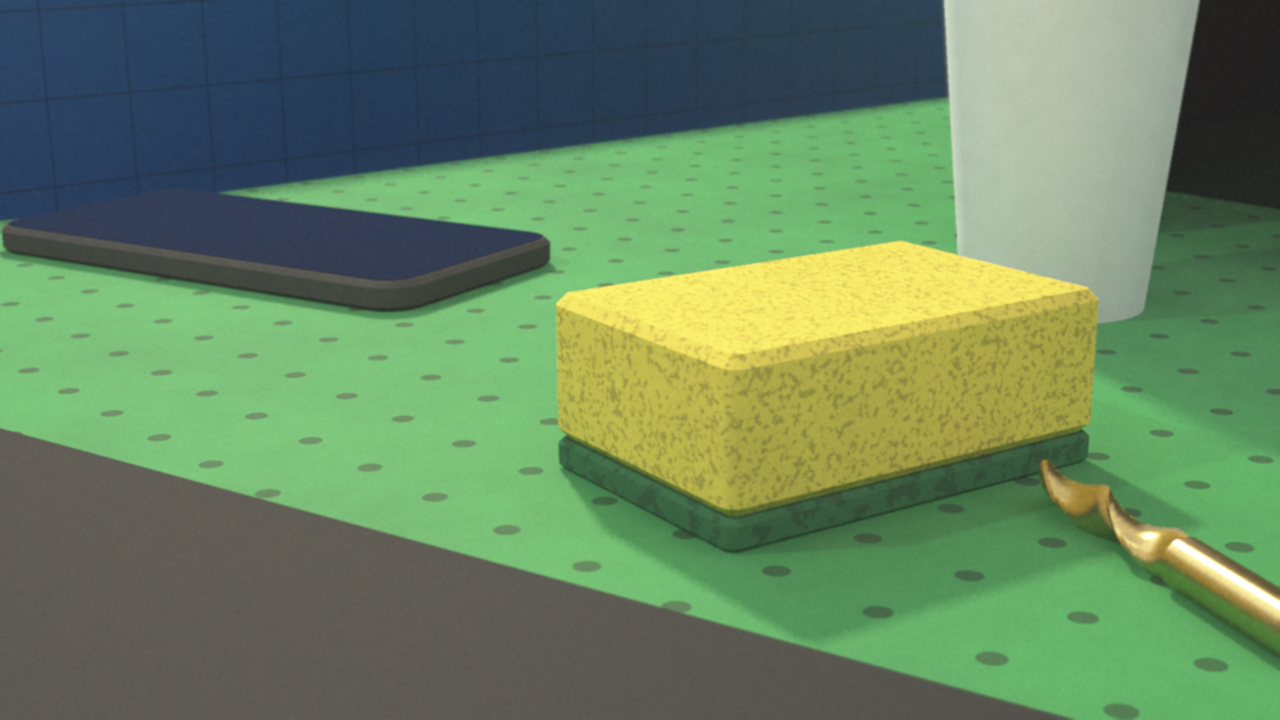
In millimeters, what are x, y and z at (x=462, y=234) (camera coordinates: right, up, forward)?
(-51, 36, 501)

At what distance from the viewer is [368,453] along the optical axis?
1.114ft

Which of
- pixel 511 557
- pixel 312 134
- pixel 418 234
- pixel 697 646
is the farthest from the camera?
pixel 312 134

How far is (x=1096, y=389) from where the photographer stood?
1.245 ft

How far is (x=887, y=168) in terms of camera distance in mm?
659

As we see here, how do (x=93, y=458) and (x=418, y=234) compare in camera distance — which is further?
(x=418, y=234)

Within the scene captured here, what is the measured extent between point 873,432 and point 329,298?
197mm

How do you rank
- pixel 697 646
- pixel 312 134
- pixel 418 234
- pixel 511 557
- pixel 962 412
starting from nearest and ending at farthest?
1. pixel 697 646
2. pixel 511 557
3. pixel 962 412
4. pixel 418 234
5. pixel 312 134

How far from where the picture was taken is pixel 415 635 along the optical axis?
0.230 metres

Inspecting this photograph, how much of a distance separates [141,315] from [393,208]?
151 millimetres

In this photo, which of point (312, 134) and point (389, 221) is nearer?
point (389, 221)

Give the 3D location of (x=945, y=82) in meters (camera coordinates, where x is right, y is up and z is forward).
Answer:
(0.178, 0.161, 1.025)

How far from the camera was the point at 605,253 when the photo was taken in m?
0.515

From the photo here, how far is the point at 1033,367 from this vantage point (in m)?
0.318

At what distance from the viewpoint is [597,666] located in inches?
8.71

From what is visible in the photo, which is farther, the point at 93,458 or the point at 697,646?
the point at 93,458

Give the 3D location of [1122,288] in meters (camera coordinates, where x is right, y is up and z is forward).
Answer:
(0.119, 0.018, 0.434)

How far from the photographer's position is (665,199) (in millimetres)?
599

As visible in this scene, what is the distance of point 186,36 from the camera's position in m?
0.711

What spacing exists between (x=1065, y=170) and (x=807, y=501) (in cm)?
16.0

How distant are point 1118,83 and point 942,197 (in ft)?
0.619

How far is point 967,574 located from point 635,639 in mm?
74

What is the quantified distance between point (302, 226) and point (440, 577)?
0.282 meters
